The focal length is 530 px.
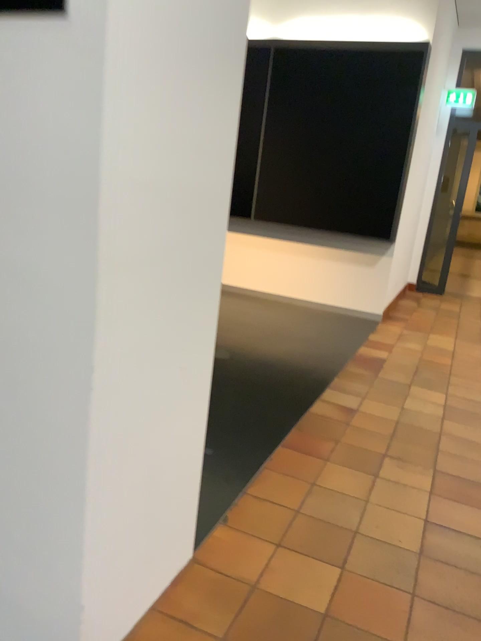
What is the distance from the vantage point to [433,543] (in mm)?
2096

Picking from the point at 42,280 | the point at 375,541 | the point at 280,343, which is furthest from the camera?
the point at 280,343

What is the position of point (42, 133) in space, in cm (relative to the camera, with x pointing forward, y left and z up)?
(105, 39, 36)

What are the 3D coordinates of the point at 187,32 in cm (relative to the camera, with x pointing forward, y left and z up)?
(122, 12, 64)

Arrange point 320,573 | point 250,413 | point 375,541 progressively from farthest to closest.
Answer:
point 250,413 → point 375,541 → point 320,573

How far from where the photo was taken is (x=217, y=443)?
2.70 m

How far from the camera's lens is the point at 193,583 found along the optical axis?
1755 millimetres

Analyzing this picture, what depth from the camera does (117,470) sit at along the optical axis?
1337 mm

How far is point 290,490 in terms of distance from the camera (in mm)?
2340

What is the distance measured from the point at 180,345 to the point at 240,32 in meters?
0.86

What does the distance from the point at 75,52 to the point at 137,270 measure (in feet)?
1.51

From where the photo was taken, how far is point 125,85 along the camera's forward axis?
1066 millimetres

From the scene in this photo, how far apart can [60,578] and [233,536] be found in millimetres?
850

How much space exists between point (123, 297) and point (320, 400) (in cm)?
234

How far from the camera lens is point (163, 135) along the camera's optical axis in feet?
4.00

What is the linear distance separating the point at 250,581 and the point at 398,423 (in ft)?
5.37

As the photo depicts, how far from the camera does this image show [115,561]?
55.9 inches

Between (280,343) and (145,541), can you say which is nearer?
(145,541)

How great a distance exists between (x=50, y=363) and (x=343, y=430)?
2.12m

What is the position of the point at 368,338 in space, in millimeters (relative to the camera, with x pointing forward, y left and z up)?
(4715, -1138, -217)

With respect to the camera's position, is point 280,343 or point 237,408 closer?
point 237,408

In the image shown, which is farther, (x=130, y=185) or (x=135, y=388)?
(x=135, y=388)

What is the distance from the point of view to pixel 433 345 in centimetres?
474
